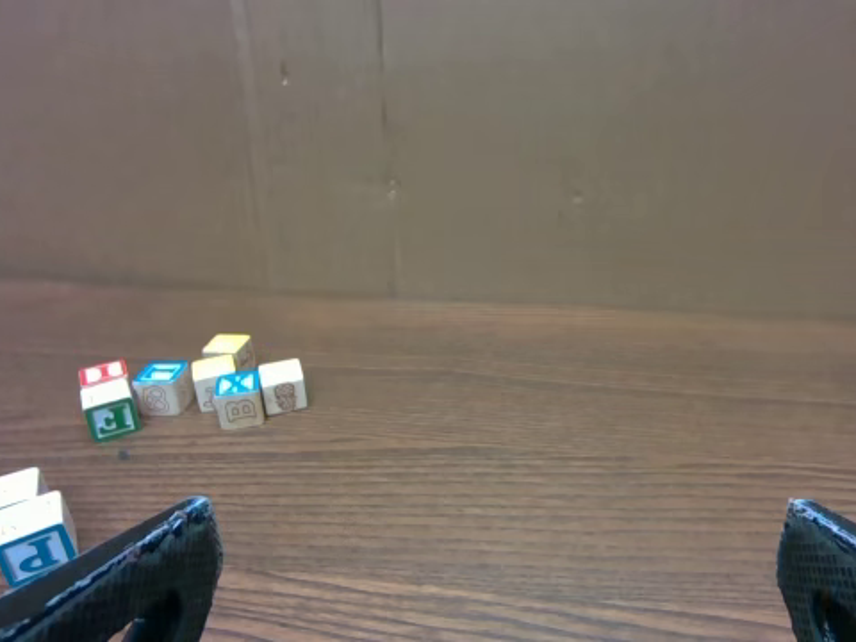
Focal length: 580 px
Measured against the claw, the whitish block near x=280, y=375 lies left.
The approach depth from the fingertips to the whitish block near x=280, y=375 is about 30.7cm.
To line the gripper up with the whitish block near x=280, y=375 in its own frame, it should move 16.5cm left and 14.9cm down.
